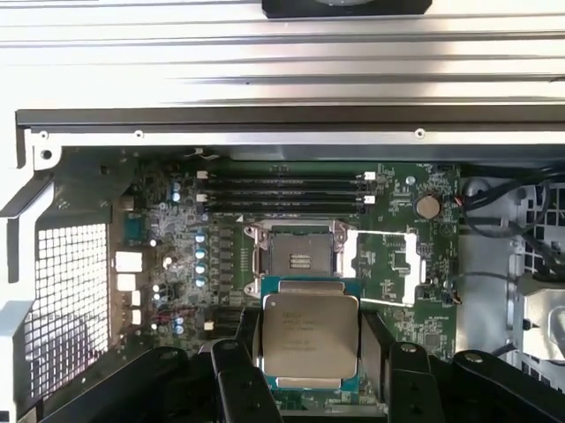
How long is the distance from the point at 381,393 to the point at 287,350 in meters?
0.054

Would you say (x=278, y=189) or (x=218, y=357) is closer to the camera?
(x=218, y=357)

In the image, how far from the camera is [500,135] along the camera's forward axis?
165mm

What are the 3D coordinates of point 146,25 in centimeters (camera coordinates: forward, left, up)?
(34.7, 13.8, 19.2)

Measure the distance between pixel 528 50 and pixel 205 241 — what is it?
35.3 centimetres

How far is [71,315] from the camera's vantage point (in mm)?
249

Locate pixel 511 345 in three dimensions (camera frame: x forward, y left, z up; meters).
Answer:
(0.304, -0.201, -0.115)

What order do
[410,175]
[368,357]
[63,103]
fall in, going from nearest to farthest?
[368,357] < [63,103] < [410,175]

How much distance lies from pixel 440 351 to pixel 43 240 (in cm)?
33.4

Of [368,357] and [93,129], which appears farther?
[93,129]

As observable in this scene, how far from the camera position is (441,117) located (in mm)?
165

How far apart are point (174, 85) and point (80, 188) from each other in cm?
16.9

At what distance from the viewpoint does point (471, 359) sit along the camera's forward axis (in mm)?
106

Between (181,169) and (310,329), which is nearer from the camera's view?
(310,329)

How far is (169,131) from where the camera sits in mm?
174

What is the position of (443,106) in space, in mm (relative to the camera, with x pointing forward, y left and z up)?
(165, -76, 52)

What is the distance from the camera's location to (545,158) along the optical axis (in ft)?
0.976

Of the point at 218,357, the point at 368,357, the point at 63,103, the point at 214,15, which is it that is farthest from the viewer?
the point at 214,15

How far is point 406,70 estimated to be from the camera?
1.087 ft

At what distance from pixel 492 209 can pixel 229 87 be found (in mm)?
279

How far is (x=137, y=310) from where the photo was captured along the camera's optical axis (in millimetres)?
319

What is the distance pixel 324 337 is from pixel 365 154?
0.175m

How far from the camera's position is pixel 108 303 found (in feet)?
0.972
